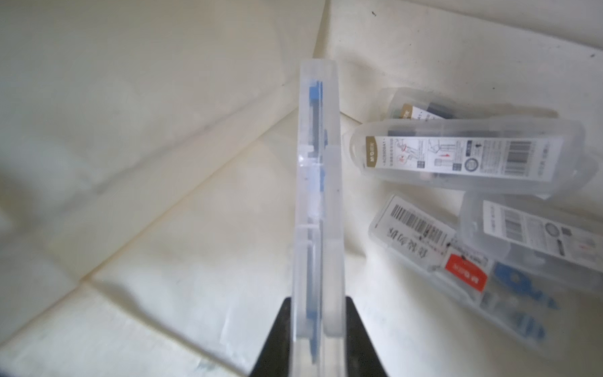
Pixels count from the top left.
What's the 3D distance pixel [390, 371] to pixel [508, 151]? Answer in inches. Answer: As the crow flies, pixel [390, 371] to pixel [508, 151] is 6.2 in.
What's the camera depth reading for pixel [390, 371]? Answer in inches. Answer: Pixel [390, 371] appears at a camera distance of 6.3 in.
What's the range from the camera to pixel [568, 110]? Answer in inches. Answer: From where the picture was taken, pixel [568, 110] is about 4.7 in away.
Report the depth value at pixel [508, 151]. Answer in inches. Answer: From the lens, pixel [508, 151] is about 5.2 in away.
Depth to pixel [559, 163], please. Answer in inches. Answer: The camera is separated from pixel [559, 163] by 4.9 in.
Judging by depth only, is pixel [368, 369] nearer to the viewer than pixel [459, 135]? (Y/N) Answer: Y
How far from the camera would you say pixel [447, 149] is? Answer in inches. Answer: In this image, the depth of pixel [447, 149] is roughly 5.8 in.
